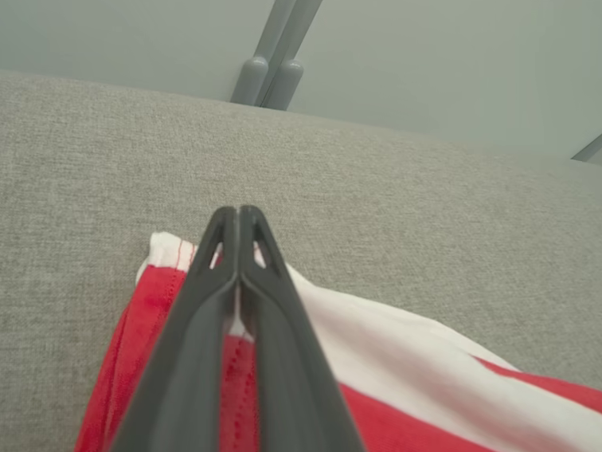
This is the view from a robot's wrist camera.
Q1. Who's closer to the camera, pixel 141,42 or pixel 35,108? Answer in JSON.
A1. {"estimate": "pixel 35,108"}

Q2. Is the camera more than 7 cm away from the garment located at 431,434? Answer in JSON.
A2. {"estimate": true}

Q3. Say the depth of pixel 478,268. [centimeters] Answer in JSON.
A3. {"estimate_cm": 22.7}

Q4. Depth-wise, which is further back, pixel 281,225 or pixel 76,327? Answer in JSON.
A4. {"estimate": "pixel 281,225"}

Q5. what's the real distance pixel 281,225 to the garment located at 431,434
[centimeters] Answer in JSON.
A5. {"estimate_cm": 9.5}

